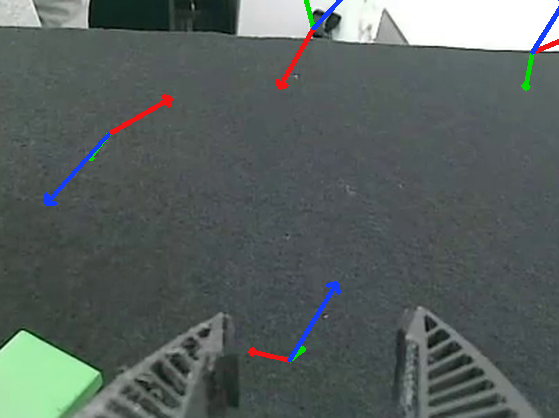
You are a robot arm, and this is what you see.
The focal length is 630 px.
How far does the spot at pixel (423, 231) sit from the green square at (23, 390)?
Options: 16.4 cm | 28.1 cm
16.4 cm
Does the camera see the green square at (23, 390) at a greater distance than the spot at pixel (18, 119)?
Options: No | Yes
No
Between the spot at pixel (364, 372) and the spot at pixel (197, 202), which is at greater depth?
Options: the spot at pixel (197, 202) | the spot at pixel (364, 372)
the spot at pixel (197, 202)
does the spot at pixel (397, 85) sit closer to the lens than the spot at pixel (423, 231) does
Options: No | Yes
No
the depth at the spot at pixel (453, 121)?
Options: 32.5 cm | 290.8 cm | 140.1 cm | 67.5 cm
32.5 cm
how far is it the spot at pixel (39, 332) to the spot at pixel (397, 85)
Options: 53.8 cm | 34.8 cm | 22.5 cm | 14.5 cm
22.5 cm
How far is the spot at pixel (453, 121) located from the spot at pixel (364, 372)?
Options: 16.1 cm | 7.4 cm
16.1 cm
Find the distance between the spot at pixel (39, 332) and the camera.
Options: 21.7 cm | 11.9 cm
21.7 cm
